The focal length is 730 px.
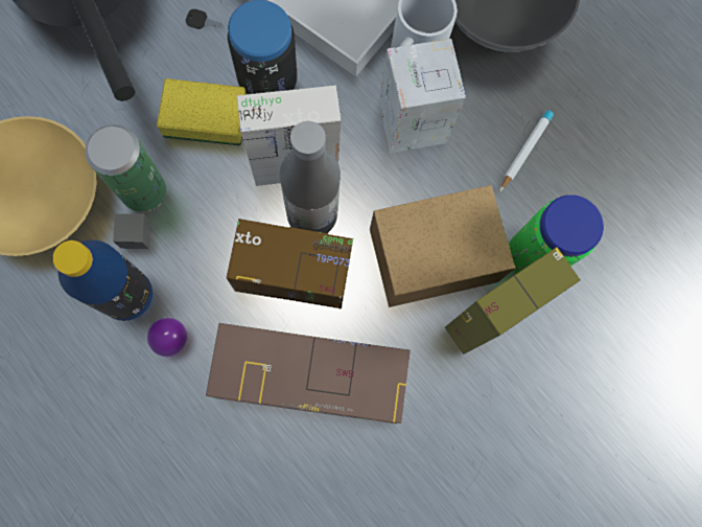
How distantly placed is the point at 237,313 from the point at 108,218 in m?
0.187

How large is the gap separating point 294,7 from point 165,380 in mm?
476

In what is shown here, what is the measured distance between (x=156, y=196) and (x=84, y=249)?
18.3 centimetres

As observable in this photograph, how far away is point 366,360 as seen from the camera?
0.743 meters

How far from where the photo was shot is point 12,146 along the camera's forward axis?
2.747 feet

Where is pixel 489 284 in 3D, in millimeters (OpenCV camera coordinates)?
(160, 25, 838)

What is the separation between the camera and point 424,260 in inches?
29.96

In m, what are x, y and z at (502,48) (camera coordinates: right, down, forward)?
(0.178, -0.251, 0.846)

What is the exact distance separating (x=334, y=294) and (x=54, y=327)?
320 mm

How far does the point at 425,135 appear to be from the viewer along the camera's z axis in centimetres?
83.5

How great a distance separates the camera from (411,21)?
87.9cm

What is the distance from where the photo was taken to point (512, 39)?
0.902m

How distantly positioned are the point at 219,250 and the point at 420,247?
0.235 m

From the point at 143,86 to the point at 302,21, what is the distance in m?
0.209

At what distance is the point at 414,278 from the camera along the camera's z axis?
29.77 inches

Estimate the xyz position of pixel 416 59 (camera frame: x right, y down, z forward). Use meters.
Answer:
(0.068, -0.214, 0.759)

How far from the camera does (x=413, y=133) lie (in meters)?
0.821

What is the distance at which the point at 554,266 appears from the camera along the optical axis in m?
0.662
